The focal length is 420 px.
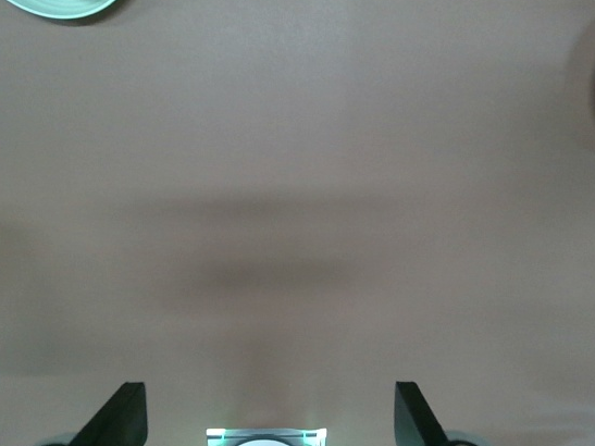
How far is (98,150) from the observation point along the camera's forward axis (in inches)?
21.27

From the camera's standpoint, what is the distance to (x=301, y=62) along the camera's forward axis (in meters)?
0.522

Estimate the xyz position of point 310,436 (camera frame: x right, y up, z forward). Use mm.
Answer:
(22, -353, 686)

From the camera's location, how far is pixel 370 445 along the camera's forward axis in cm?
69.7

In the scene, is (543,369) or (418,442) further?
(543,369)

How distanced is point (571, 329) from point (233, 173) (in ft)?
1.878

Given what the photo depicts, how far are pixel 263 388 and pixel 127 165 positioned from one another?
389mm

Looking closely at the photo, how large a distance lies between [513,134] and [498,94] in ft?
0.191

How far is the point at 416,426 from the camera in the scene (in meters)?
0.119

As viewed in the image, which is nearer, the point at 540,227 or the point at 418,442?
the point at 418,442

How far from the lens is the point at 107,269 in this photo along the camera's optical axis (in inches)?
23.08

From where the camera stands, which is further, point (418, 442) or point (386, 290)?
point (386, 290)

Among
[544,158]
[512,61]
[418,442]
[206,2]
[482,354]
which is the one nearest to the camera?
[418,442]

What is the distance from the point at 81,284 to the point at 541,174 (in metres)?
0.660

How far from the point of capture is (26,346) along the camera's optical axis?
2.017ft

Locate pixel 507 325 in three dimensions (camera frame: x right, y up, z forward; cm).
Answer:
(32.5, -15.9, 64.4)

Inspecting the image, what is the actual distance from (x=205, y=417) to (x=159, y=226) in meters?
0.322

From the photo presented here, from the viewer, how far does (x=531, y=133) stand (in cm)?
56.1

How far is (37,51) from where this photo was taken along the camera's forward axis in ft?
1.654

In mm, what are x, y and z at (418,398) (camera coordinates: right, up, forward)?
(38, -56, 133)

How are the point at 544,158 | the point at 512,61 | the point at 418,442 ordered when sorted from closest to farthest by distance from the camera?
1. the point at 418,442
2. the point at 512,61
3. the point at 544,158

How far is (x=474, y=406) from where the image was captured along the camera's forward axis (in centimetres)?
68.4

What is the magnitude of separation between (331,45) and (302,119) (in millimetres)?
94
